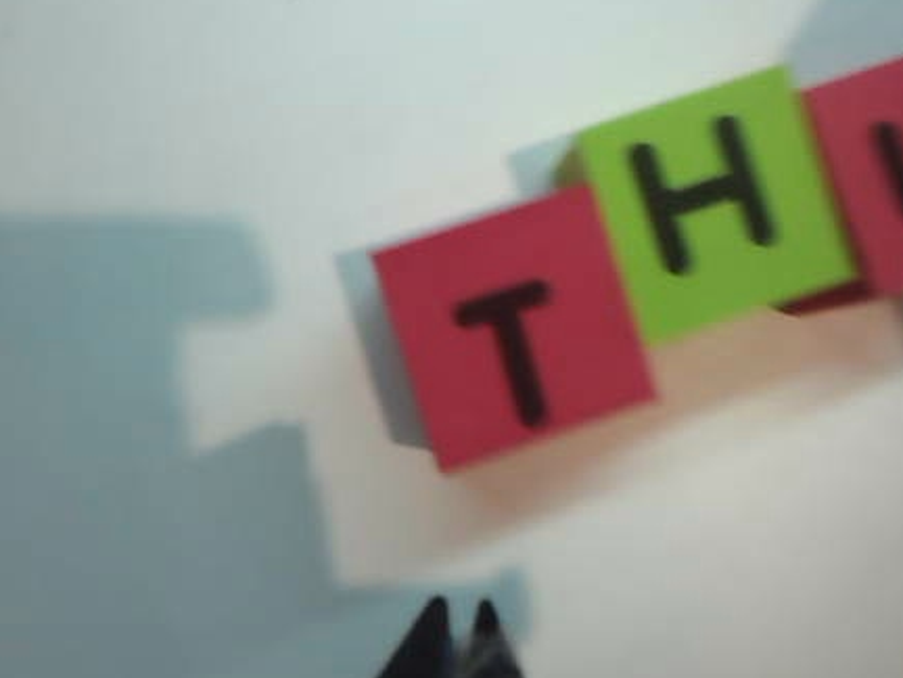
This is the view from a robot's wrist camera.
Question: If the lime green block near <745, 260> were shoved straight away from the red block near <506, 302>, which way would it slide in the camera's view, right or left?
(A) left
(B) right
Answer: (B) right

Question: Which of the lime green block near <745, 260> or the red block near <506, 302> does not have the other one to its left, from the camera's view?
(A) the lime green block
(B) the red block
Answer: (B) the red block

